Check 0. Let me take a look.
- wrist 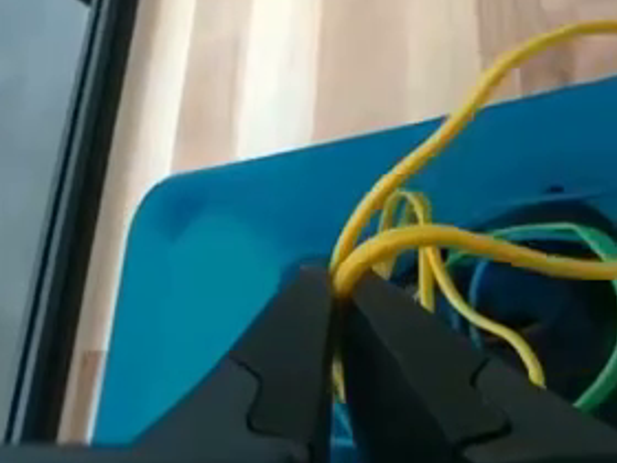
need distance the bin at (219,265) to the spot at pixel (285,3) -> About 14.1 centimeters
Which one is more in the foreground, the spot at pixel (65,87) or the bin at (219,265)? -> The bin at (219,265)
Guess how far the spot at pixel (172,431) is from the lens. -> About 6.1 centimeters
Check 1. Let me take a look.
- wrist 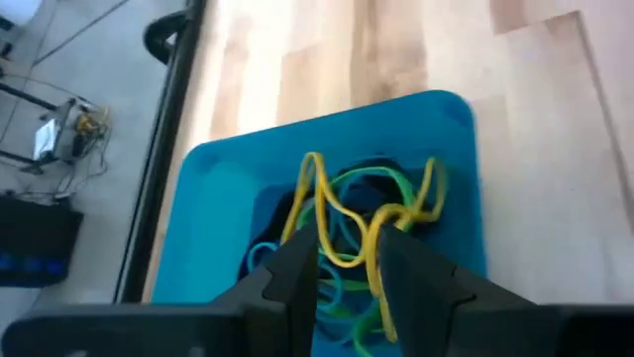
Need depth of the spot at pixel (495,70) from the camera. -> About 19.8 centimeters
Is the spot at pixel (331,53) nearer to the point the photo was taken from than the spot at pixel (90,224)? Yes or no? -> Yes
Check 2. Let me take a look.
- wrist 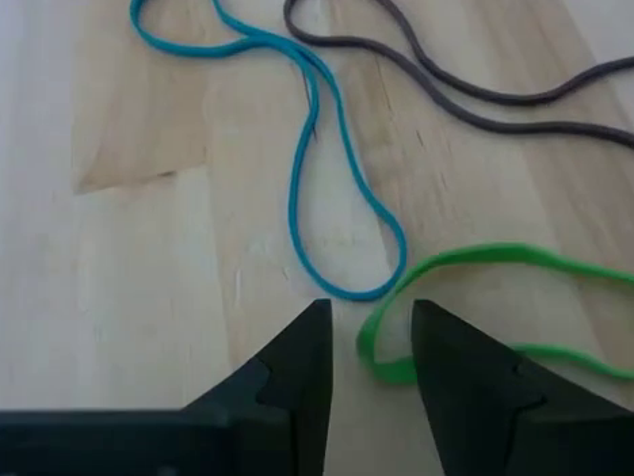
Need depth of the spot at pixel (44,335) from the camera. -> About 12.5 centimeters
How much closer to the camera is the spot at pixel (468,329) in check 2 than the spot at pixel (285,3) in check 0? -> 24.3 centimeters
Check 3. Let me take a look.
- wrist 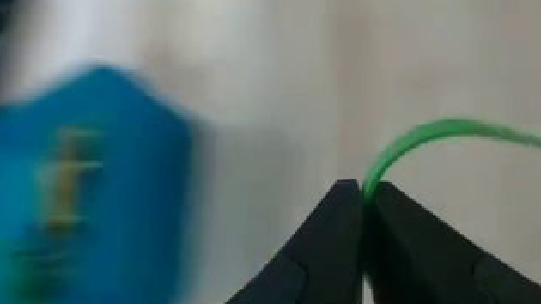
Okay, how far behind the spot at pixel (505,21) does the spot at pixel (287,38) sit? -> About 8.2 centimeters
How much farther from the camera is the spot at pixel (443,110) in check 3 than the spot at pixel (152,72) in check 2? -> 6.8 centimeters
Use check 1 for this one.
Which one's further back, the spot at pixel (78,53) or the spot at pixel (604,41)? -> The spot at pixel (78,53)
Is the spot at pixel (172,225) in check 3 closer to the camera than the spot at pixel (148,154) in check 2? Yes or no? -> No
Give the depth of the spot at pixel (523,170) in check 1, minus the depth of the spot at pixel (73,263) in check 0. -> -18.6 centimeters
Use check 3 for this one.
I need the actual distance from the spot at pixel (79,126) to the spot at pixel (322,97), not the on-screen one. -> About 15.9 centimeters
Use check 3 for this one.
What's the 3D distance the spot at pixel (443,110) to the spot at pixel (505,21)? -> About 4.3 centimeters
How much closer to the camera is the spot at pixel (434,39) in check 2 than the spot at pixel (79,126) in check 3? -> 20.5 centimeters
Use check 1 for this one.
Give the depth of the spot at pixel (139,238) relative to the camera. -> About 30.7 centimeters
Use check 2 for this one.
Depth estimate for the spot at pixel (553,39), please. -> About 13.0 centimeters
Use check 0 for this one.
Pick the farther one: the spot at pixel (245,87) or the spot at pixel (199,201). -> The spot at pixel (245,87)
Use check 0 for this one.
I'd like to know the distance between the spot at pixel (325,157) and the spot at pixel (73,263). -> About 20.5 centimeters
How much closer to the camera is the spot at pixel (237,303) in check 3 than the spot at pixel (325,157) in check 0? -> 13.7 centimeters
